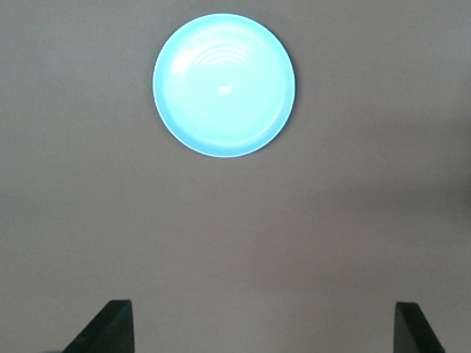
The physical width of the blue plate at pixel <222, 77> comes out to 18.6 centimeters.
